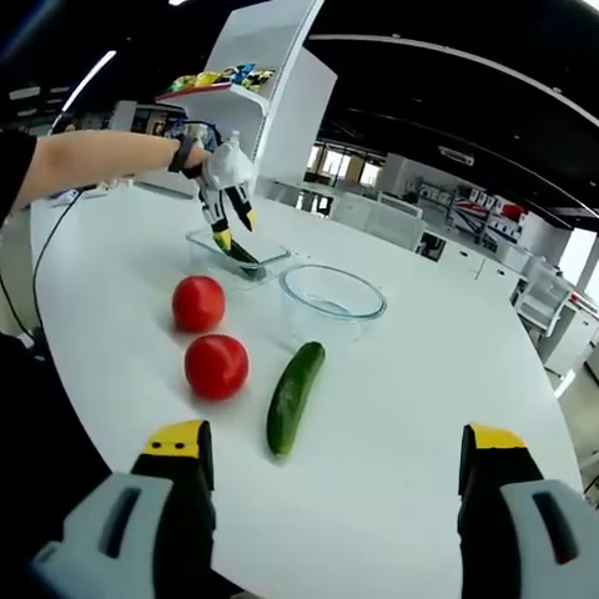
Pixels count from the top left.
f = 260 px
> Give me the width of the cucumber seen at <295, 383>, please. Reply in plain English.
The cucumber seen at <295, 383>: about 3.1cm.
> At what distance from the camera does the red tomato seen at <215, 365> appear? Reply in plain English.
Estimated at 21.7cm.
